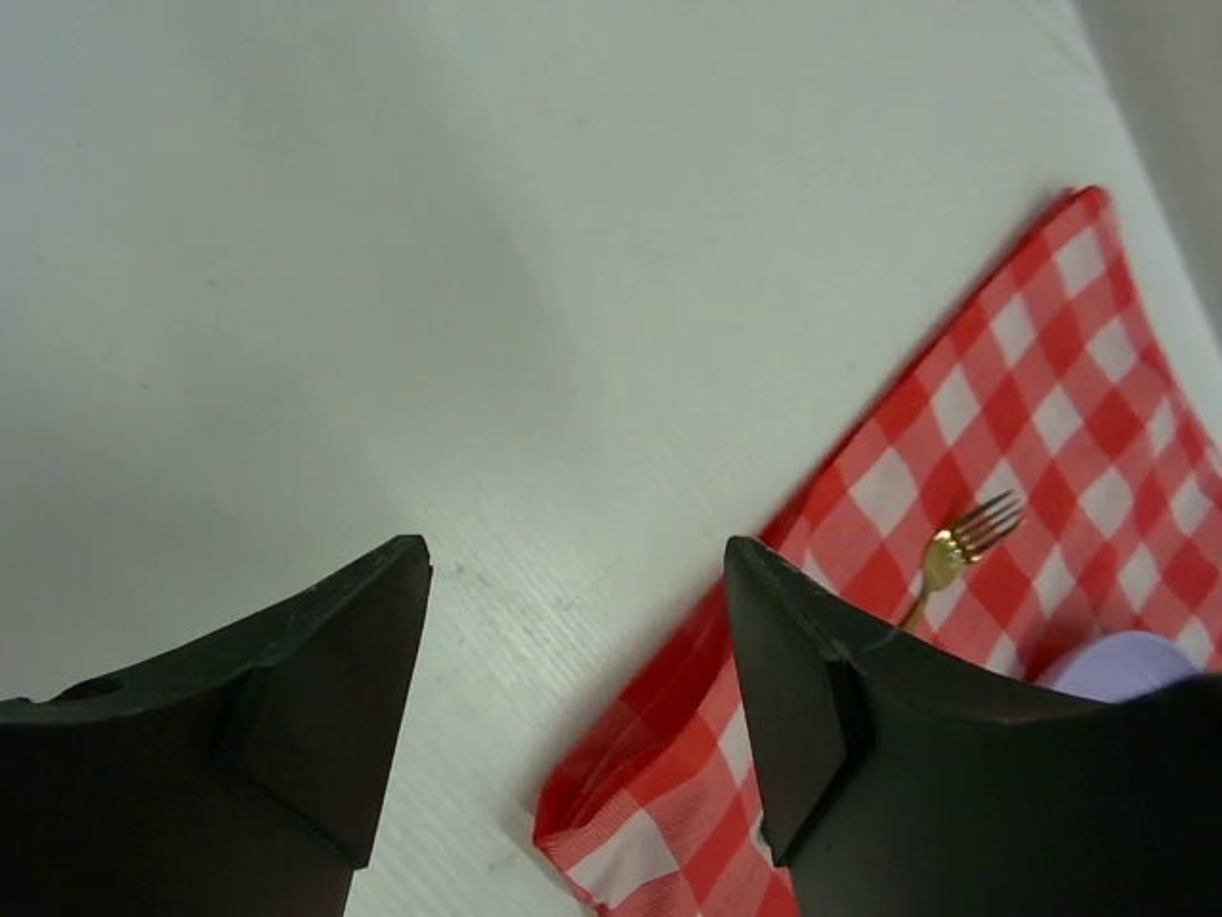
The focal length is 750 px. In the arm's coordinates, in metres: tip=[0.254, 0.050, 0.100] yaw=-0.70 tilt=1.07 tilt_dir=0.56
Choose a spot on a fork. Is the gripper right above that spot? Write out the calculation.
Fork: at (955, 545)
Where the gripper would land: (448, 549)
Error right in the image ≈ 0.238 m
Error up in the image ≈ -0.001 m
Image right, in the arm's axes = (cos(yaw), sin(yaw)) = (cos(-0.70), sin(-0.70)) = (0.765, -0.644)
Image up, in the arm's axes = (-sin(yaw), cos(yaw)) = (0.644, 0.765)
Move = error right * image right + error up * image up = 0.238 * (0.765, -0.644) + (-0.001) * (0.644, 0.765) = (0.181, -0.154) m
Goal = tip + move = (0.254, 0.050) + (0.181, -0.154) = (0.435, -0.104) m
Length of the move = sqrt(0.181^2 + (-0.154)^2) = 0.238 m
Lined up (within 0.02 m)? 0.238 >= 0.02, so no
